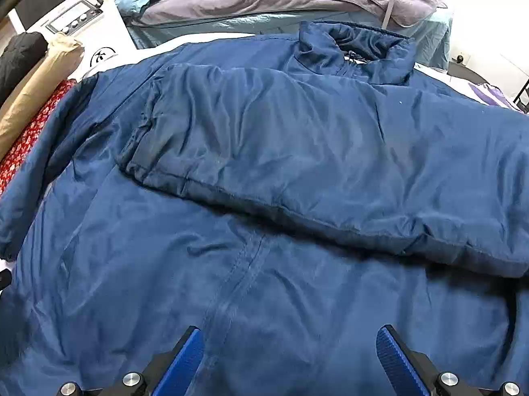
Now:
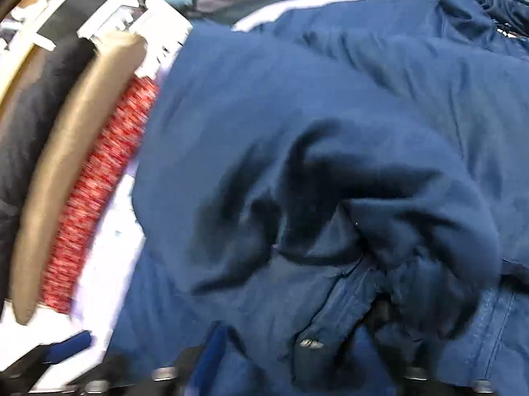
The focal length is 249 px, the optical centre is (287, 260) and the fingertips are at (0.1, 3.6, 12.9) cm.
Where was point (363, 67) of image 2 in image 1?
[190, 90]
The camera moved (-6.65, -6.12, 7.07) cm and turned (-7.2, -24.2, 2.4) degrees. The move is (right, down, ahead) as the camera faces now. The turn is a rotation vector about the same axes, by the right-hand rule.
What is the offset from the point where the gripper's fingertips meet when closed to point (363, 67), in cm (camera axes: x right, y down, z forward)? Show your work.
In image 1: (190, 90)
Lens distortion: too large to triangulate
Depth ≈ 11.0 cm
Right of the camera ≈ 4.5 cm
Down from the camera ≈ -11.6 cm
Offset = (right, down, depth) - fingertips = (4.5, -11.6, 11.0) - (0.1, 3.6, 12.9) = (4.4, -15.2, -1.9) cm
Would closing now pinch that exact spot? no
